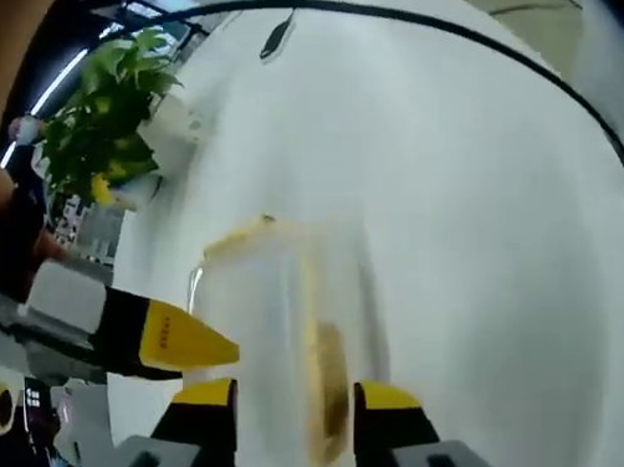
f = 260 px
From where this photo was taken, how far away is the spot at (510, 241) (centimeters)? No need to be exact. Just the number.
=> 12
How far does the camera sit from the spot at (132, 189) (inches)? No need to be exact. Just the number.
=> 21
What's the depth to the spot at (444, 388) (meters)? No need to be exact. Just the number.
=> 0.11
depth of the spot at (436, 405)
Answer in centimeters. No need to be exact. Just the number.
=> 11
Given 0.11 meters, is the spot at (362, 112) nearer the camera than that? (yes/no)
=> No
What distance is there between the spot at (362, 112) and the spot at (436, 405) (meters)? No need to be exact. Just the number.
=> 0.23
